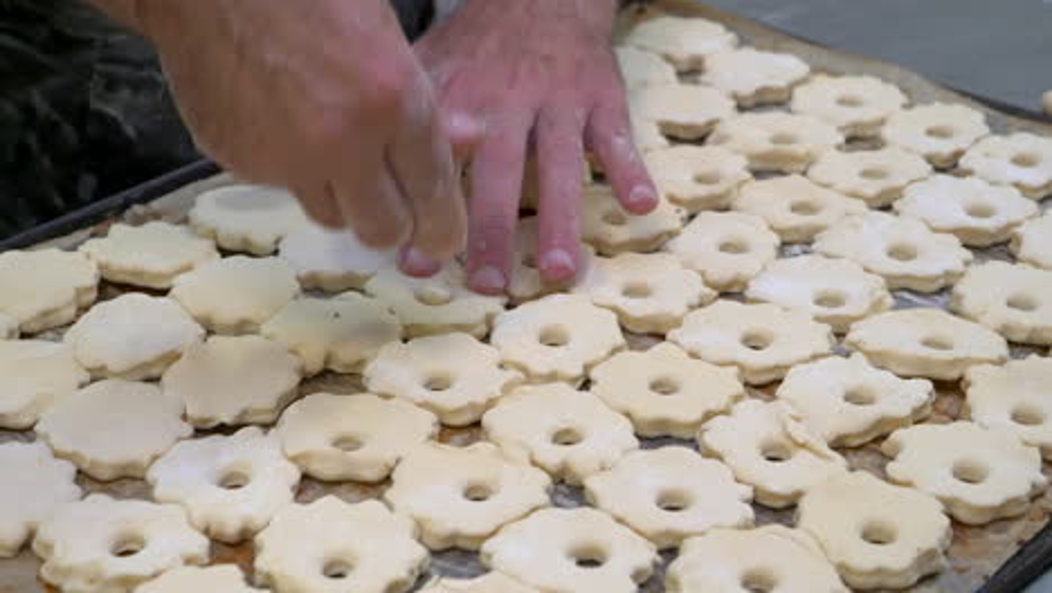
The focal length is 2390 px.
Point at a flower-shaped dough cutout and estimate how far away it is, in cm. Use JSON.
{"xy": [754, 338], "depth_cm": 101.2}
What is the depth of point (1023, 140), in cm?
116.5
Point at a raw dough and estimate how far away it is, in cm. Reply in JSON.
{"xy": [924, 344], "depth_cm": 100.2}
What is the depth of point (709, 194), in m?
1.111
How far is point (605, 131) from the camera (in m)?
1.089
